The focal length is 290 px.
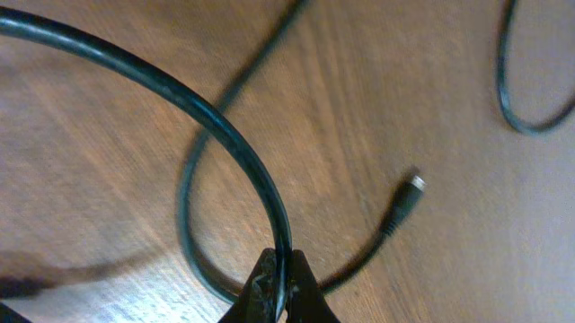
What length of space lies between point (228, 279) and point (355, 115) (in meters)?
0.120

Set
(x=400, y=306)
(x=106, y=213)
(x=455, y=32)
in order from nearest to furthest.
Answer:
(x=106, y=213), (x=455, y=32), (x=400, y=306)

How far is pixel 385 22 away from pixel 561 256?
38.7 cm

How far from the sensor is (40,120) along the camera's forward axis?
0.366ft

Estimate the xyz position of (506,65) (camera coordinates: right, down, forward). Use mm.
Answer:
(165, -74, 218)

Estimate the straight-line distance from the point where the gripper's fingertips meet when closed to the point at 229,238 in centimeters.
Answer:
7.0

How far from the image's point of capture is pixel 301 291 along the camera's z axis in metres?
0.066

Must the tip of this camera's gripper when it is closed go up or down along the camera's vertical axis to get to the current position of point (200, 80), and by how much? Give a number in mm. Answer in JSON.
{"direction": "up", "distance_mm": 71}

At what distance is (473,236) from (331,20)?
0.229 metres

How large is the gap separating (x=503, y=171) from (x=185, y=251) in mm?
268

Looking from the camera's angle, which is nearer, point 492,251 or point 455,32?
point 455,32

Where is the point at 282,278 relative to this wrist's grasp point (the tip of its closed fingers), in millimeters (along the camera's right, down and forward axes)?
(0, -3, -18)

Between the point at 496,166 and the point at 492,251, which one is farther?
the point at 492,251

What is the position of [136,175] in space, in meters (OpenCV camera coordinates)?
(-0.068, 0.006, 0.131)

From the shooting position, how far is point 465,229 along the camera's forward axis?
25.2 centimetres

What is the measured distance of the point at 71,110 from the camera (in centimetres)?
11.5

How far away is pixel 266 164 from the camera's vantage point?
6.17 inches

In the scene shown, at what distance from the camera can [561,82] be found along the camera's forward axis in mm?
258

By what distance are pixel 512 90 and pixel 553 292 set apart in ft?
1.018

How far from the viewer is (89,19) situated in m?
0.110

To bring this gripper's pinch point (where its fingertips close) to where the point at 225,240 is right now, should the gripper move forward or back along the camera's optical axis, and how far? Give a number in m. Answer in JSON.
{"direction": "forward", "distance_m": 0.062}

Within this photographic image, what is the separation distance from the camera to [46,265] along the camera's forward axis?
125 mm

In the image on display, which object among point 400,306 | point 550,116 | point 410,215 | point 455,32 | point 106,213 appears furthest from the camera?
point 550,116

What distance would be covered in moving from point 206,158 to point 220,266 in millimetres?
62

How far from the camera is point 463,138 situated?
0.724 feet

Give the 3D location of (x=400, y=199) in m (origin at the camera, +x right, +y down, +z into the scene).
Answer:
(0.078, 0.026, 0.204)
